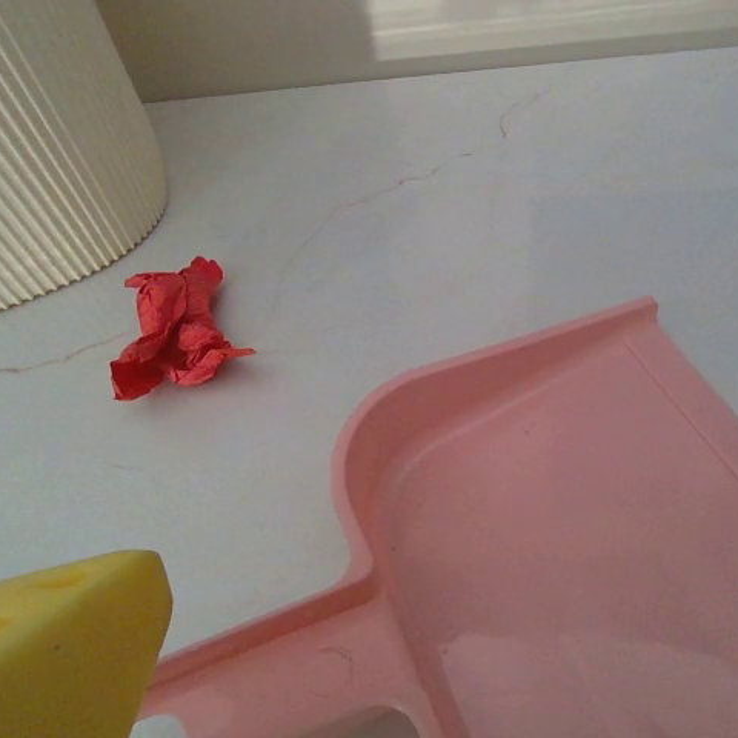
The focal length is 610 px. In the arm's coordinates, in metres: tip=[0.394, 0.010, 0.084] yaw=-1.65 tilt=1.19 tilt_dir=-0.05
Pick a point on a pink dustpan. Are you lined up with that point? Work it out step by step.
Pink dustpan: at (586, 508)
Where the gripper would land if it went straight down: (491, 699)
Offset right in the image ≈ 0.030 m
Offset up in the image ≈ 0.051 m
Image right, in the arm's axes = (cos(yaw), sin(yaw)) = (cos(-1.65), sin(-1.65)) = (-0.079, -0.997)
Image up, in the arm's axes = (-sin(yaw), cos(yaw)) = (0.997, -0.079)
Move = offset right × image right + offset up × image up = 0.030 × (-0.079, -0.997) + 0.051 × (0.997, -0.079) = (0.048, -0.034) m
Goal = tip + move = (0.394, 0.010) + (0.048, -0.034) = (0.442, -0.024) m
Length of the move = √(0.048² + (-0.034)²) = 0.059 m
Lined up (within 0.02 m)? 0.059 ≥ 0.02, so no
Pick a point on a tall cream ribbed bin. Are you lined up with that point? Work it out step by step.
Tall cream ribbed bin: at (48, 139)
Where the gripper would land if it went straight down: (491, 699)
Offset right in the image ≈ -0.163 m
Offset up in the image ≈ 0.181 m
Image right, in the arm's axes = (cos(yaw), sin(yaw)) = (cos(-1.65), sin(-1.65)) = (-0.079, -0.997)
Image up, in the arm's axes = (-sin(yaw), cos(yaw)) = (0.997, -0.079)
Move = offset right × image right + offset up × image up = -0.163 × (-0.079, -0.997) + 0.181 × (0.997, -0.079) = (0.193, 0.148) m
Goal = tip + move = (0.394, 0.010) + (0.193, 0.148) = (0.587, 0.158) m
Length of the move = √(0.193² + 0.148²) = 0.243 m
Lined up (within 0.02 m)? 0.243 ≥ 0.02, so no
